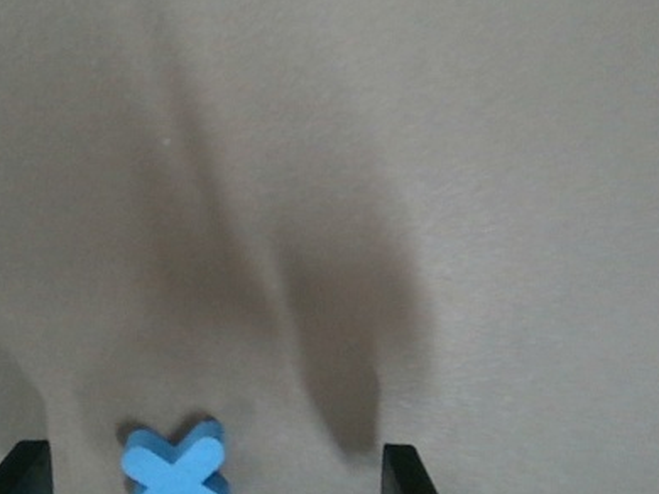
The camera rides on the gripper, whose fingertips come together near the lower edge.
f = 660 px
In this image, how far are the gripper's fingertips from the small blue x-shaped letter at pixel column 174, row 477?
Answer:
0.7 inches.
